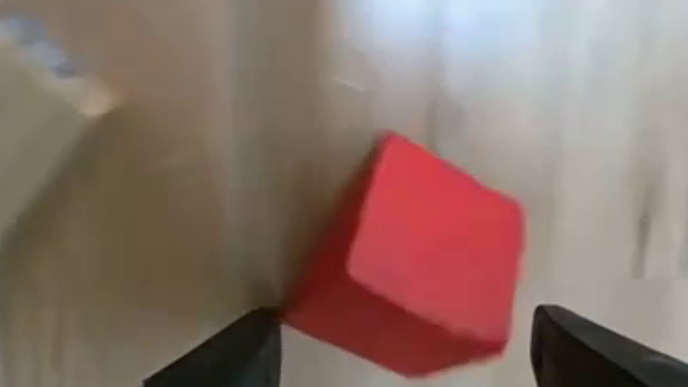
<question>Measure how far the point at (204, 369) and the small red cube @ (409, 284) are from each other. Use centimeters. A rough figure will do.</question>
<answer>Around 3 centimeters, point to point.</answer>
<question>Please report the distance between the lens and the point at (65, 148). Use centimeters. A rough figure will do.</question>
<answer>Its depth is about 9 centimeters.</answer>
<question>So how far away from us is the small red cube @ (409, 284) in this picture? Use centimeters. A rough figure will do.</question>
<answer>9 centimeters or so.</answer>
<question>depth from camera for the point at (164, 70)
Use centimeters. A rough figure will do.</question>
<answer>Around 10 centimeters.</answer>
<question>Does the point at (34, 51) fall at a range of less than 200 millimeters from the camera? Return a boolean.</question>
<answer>true</answer>
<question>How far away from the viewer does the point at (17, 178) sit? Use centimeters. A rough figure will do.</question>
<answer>Depth: 9 centimeters.</answer>
